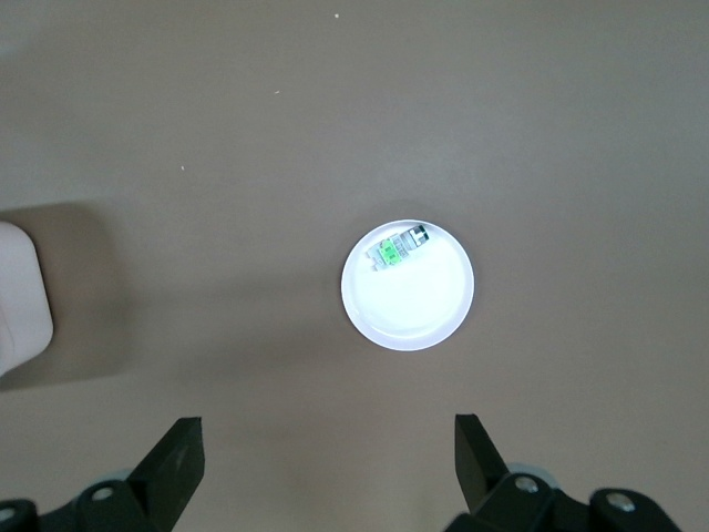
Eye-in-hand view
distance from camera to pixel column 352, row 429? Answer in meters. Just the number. 0.640
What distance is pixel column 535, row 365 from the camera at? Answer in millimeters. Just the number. 628
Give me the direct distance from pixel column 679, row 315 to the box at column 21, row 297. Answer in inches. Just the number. 35.8
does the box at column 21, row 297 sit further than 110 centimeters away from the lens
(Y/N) N
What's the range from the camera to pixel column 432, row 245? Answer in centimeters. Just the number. 60.5
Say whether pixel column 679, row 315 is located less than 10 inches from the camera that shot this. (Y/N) N
